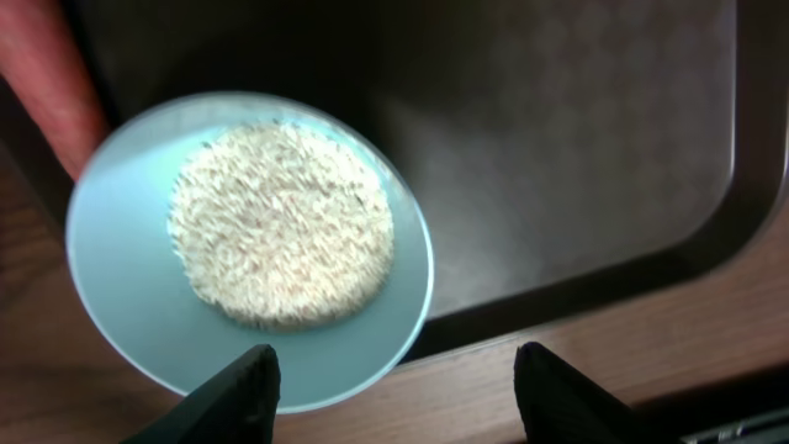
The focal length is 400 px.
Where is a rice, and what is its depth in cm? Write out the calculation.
Location: (284, 222)
Opposite edges: (170, 226), (392, 226)
Size in pixels = 392 - 170 = 222 px
Actual size ≈ 9.1 cm
Depth = focal length × actual size / size in pixels = 400 × 9.1 / 222 = 16.4 cm
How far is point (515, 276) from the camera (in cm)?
19.1
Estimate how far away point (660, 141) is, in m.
0.171
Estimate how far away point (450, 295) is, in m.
0.193
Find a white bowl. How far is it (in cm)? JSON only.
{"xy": [136, 322], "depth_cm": 14.7}
